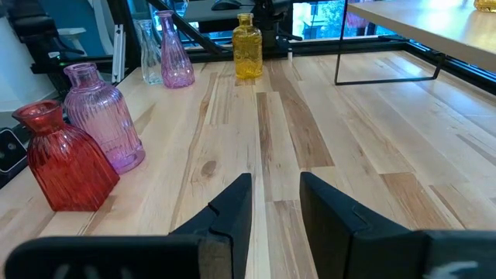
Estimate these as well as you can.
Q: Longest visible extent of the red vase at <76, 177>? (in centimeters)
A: 11.8 centimeters
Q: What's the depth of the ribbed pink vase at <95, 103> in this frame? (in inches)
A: 10.6 inches
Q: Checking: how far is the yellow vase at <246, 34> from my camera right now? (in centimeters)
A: 51.7 centimeters
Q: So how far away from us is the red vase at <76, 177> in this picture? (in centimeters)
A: 24.9 centimeters
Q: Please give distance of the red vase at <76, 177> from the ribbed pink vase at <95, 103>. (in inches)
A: 3.1 inches
